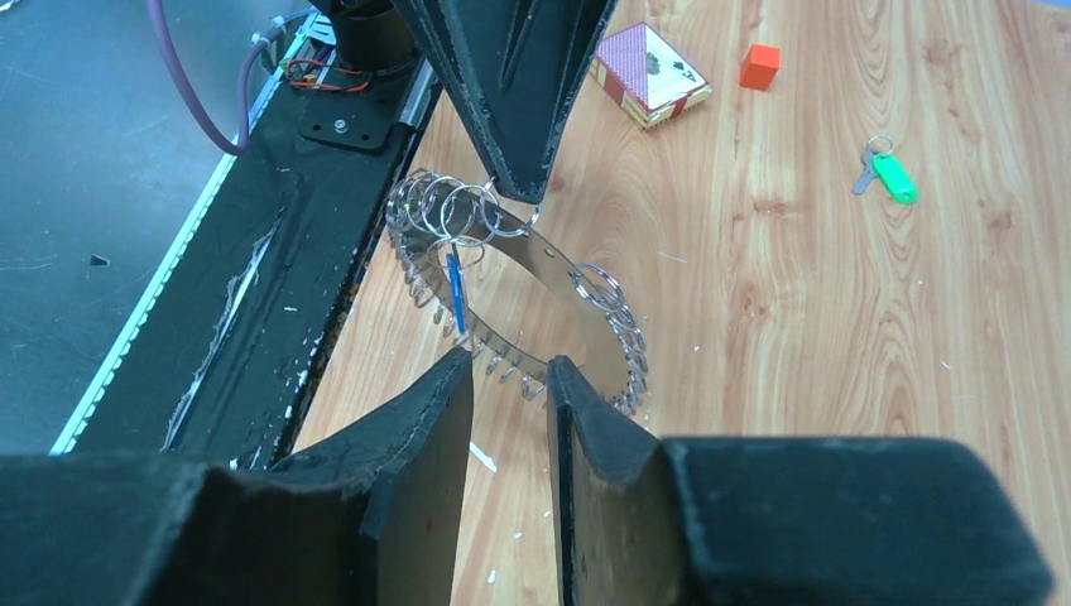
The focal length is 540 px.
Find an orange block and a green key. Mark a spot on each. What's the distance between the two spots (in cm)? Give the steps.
Orange block: pixel (760, 66), depth ~ 45.8 cm
Green key: pixel (898, 182), depth ~ 43.4 cm
Gap across the image ~ 14.5 cm
Depth gap = 45.8 - 43.4 = 2.4 cm
Total distance = sqrt(gap across the image**2 + depth gap**2) = sqrt(14.5**2 + 2.4**2) = 14.7 cm
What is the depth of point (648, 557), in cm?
4.2
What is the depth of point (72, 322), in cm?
35.9
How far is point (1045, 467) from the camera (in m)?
0.346
